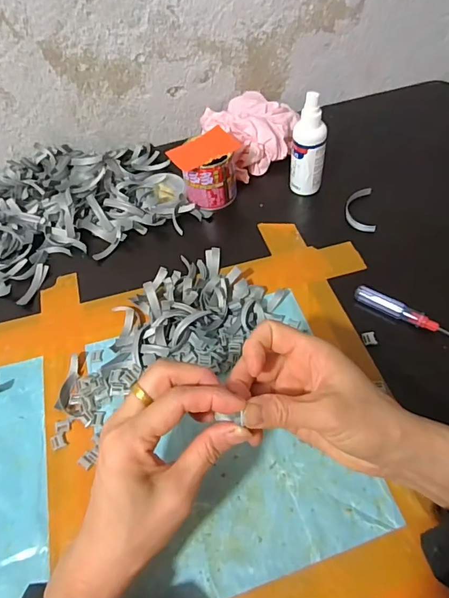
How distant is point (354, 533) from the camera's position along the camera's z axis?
0.335 m

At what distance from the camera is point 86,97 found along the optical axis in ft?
1.782

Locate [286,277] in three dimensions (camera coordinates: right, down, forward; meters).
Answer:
(0.068, -0.027, 0.469)

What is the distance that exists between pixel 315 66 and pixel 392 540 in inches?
23.04

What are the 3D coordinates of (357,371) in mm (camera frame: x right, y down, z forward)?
(92, 48, 302)

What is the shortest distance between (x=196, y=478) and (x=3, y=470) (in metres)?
0.205

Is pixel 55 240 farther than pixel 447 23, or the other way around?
pixel 447 23

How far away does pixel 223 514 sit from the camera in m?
0.347

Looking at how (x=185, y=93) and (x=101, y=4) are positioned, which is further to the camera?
(x=185, y=93)

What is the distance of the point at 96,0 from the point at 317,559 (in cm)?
58.8

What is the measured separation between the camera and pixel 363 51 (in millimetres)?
601

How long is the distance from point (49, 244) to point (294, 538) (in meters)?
0.403

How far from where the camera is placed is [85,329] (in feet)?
1.484

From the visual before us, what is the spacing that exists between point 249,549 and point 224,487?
4.6 centimetres

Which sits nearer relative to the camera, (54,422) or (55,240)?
(54,422)

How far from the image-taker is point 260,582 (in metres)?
0.323

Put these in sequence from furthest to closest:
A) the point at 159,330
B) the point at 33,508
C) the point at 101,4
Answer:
the point at 101,4, the point at 159,330, the point at 33,508

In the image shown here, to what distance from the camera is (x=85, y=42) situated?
1.606 feet

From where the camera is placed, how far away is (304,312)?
44.3cm

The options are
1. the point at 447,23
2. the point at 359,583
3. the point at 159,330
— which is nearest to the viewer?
the point at 359,583

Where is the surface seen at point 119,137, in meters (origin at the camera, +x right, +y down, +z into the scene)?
(-0.155, -0.241, 0.598)

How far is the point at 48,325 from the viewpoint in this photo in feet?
1.498

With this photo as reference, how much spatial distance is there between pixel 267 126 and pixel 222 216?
132 millimetres
